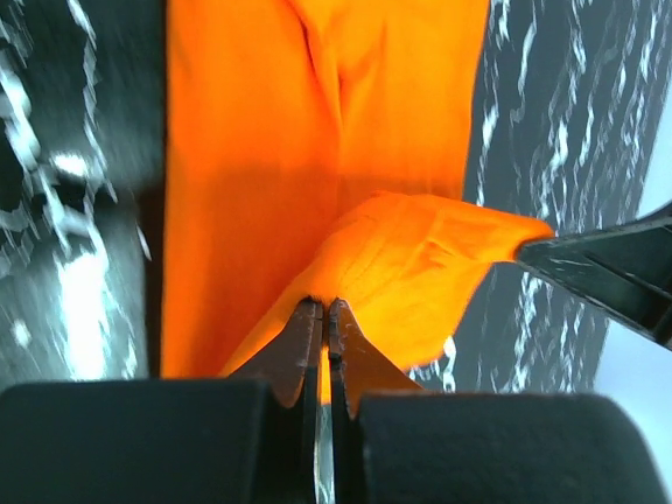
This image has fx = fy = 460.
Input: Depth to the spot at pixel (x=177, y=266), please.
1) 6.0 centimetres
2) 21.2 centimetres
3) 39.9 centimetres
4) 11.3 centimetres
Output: 2
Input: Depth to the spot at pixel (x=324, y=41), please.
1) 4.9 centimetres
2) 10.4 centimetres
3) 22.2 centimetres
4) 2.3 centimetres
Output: 3
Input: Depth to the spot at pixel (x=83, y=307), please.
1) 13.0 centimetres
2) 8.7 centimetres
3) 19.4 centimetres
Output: 3
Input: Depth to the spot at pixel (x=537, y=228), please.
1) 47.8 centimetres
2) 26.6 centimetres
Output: 2
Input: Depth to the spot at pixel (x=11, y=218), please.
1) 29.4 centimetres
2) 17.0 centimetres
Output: 2
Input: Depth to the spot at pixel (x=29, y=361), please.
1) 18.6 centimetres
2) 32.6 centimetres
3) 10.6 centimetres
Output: 1
